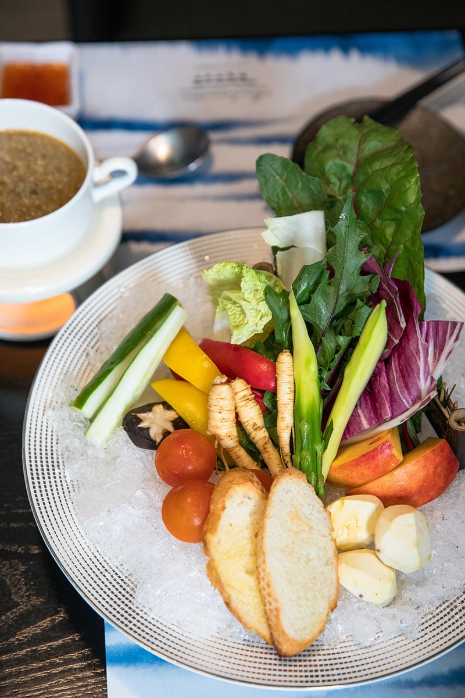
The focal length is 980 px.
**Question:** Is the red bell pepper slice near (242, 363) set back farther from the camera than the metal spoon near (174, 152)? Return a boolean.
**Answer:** false

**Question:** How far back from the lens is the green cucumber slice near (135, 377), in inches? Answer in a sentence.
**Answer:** The green cucumber slice near (135, 377) appears at a camera distance of 21.8 inches.

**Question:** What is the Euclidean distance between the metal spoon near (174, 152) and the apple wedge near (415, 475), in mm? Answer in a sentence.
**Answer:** distance from the metal spoon near (174, 152) to the apple wedge near (415, 475) is roughly 305 millimetres

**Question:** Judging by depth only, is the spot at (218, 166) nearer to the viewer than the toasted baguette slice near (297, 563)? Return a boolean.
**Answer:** false

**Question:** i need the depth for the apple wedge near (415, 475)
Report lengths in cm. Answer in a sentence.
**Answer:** The apple wedge near (415, 475) lies at roughly 52.1 centimetres from the camera.

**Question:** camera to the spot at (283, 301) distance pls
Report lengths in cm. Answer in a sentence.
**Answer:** The z-distance from the camera to the spot at (283, 301) is 54.3 centimetres.

